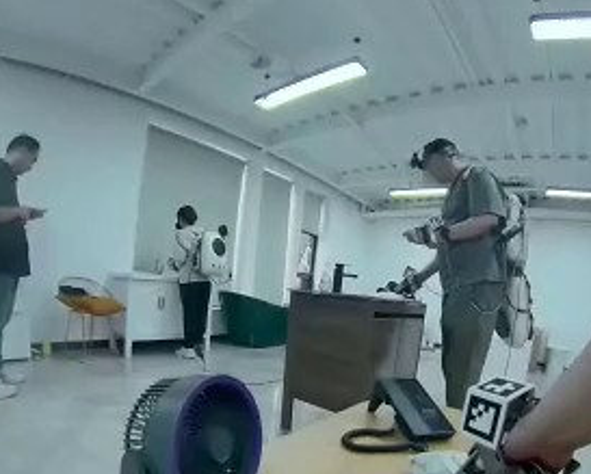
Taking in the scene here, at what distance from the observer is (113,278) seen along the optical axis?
2.965 m

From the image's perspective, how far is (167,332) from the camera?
299.7 cm

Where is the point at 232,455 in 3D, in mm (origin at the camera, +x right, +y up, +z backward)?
(-74, -245, -311)

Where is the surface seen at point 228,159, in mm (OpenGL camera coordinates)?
(-885, 1065, -4499)

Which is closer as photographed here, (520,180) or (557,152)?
(557,152)

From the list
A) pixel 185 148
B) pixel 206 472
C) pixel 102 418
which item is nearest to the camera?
pixel 206 472

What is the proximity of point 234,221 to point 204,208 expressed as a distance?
514 millimetres

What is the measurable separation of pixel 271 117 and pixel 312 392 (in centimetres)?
358.5

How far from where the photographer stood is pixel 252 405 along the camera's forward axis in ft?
1.106

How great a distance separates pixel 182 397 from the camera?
0.264 m

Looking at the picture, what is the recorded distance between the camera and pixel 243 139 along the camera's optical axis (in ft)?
15.205

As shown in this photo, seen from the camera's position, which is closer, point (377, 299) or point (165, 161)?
point (377, 299)

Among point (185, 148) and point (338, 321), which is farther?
point (185, 148)

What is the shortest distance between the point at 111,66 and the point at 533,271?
615.8 centimetres

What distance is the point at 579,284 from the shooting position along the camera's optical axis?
4176mm

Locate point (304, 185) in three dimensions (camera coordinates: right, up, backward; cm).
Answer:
(13.9, 84.6, -546.9)

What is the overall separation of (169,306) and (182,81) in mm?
2364

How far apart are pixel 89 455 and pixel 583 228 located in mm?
6380

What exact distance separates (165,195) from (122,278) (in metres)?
1.214

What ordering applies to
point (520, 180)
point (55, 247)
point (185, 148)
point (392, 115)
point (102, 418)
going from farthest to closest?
1. point (520, 180)
2. point (185, 148)
3. point (392, 115)
4. point (55, 247)
5. point (102, 418)

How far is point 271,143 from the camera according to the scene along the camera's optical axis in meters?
4.548

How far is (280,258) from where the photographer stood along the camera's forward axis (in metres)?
5.129

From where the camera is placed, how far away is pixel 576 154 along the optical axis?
351.0 cm
